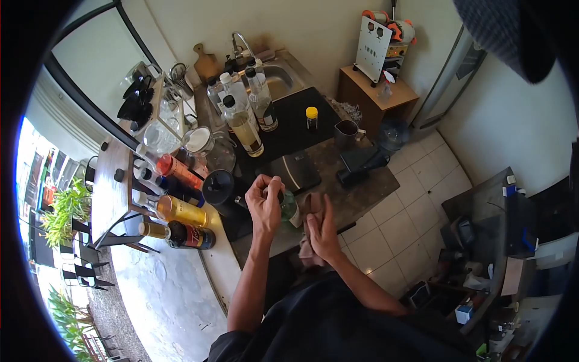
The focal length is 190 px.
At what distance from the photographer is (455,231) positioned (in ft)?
3.325

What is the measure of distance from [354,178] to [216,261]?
0.534m

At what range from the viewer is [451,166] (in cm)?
138.9

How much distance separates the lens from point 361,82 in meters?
1.091

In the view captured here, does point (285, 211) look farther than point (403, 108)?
No

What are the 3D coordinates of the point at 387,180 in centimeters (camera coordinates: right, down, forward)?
(30.0, -1.2, 59.4)

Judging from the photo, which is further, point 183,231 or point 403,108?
point 403,108

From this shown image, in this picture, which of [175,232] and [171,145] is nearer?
[175,232]

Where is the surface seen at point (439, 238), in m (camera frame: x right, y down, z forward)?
(1.181, 0.469, 1.201)

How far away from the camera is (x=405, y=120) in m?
1.129

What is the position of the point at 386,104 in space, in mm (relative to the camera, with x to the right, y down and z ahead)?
(552, -515, 1031)

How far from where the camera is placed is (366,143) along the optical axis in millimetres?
657

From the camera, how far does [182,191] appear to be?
48.6 cm

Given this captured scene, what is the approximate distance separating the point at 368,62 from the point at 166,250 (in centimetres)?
231.3

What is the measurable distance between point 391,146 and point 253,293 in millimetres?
1443

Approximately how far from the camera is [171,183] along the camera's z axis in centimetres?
44.5

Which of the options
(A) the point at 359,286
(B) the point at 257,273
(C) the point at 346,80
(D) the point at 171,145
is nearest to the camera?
(B) the point at 257,273

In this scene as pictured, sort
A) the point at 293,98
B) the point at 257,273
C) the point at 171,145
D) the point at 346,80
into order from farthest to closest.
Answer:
the point at 346,80 → the point at 293,98 → the point at 171,145 → the point at 257,273

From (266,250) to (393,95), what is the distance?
1.218 metres

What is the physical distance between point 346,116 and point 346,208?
1.233ft

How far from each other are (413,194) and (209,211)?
4.905ft

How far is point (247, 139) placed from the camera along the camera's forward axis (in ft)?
1.847

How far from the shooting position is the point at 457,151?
1.337m
